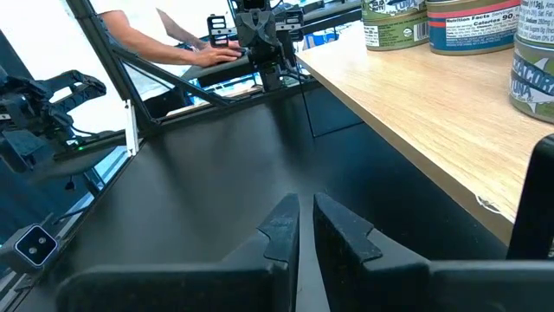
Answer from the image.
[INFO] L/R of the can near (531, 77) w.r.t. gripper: Right.
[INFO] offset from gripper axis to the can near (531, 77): Right by 0.11 metres, up by 0.04 metres.
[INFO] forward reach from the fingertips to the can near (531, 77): 0.05 metres.
